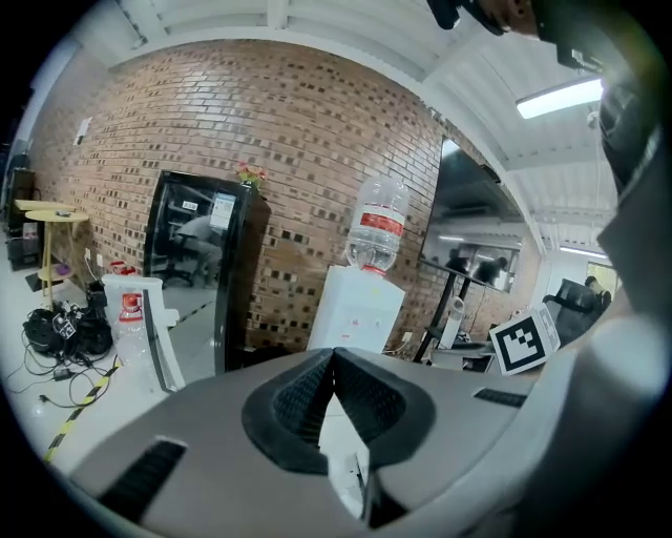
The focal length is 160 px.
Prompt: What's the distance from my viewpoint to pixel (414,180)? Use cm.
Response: Estimated at 105.8 cm.

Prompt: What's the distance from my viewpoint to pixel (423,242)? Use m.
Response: Roughly 0.711 m.

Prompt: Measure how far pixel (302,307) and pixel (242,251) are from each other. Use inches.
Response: My estimate is 23.9 in.

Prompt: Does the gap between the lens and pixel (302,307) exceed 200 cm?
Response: No.

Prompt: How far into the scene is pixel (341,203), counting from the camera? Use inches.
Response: Around 37.7 in.

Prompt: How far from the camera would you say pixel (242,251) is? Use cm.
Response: It's 52.0 cm away.

